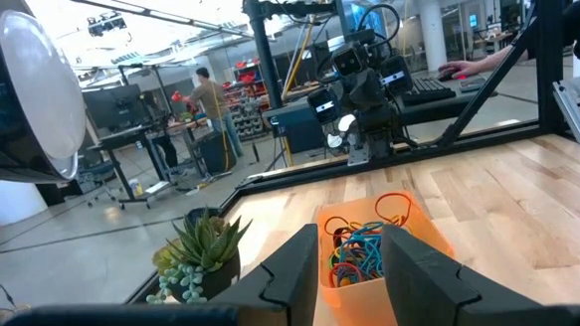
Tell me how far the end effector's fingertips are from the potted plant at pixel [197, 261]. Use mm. 279 millimeters
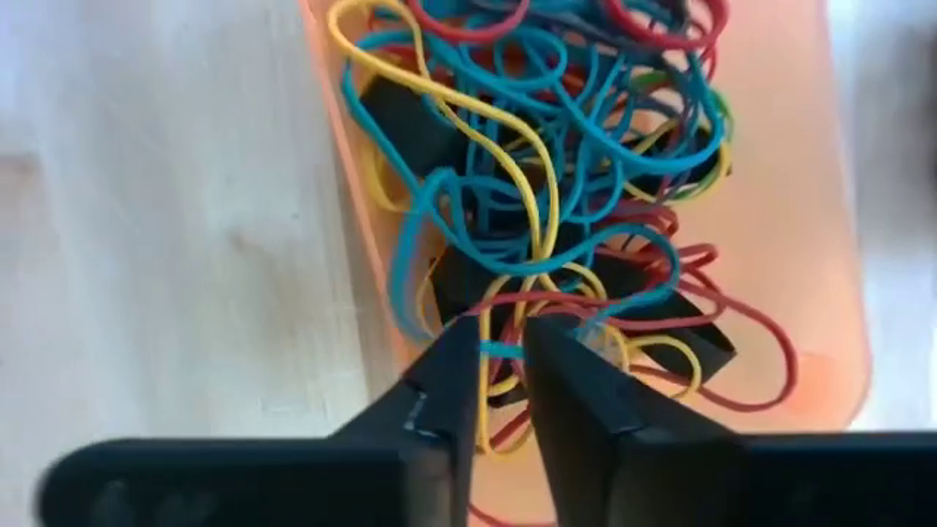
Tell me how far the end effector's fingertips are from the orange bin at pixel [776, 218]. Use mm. 154 millimeters
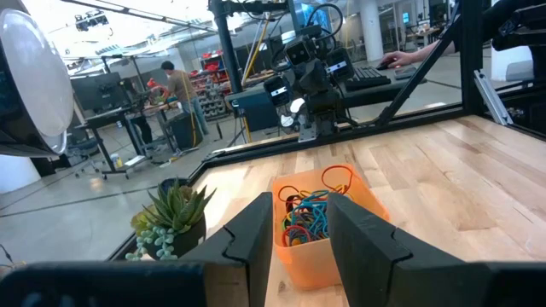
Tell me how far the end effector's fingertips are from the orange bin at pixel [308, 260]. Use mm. 156 millimeters
